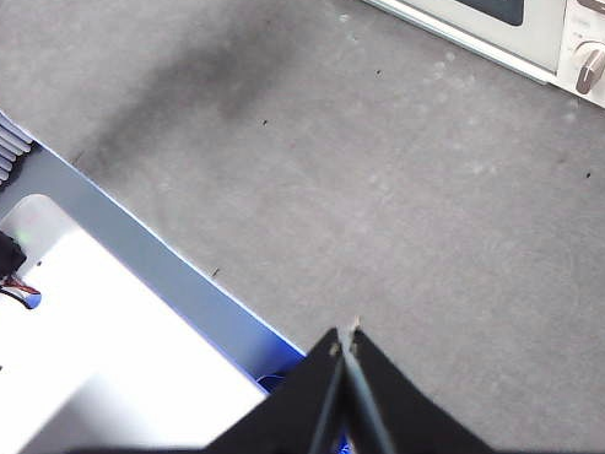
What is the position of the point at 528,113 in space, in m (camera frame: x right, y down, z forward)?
(0.196, -0.099, 0.471)

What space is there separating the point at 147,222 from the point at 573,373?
39.9 centimetres

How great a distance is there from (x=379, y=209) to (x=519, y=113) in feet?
0.485

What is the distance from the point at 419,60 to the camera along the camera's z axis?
0.526 m

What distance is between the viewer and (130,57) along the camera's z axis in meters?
0.643

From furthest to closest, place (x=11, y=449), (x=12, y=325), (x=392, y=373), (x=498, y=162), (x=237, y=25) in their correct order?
(x=237, y=25), (x=12, y=325), (x=11, y=449), (x=498, y=162), (x=392, y=373)

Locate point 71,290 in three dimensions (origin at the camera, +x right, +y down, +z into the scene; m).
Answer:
(-0.218, 0.060, 0.546)

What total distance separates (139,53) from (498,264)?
1.499 ft

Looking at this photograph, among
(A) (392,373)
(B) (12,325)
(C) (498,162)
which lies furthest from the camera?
(B) (12,325)

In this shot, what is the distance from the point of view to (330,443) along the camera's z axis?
10.6cm

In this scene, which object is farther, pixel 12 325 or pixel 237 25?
pixel 237 25

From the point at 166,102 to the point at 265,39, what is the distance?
12.4cm

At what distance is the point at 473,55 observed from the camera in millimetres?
509

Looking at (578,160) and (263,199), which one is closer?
(578,160)

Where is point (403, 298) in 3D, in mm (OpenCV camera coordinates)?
(82, 59, 448)

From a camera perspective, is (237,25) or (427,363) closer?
(427,363)

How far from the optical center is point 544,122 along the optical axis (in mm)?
464

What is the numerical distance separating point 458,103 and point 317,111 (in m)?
0.135

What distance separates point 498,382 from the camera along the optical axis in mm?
402

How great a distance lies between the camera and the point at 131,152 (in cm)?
59.2

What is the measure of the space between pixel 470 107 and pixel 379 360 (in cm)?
42.6

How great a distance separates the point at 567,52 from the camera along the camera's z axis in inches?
15.72

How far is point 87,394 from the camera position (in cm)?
50.2
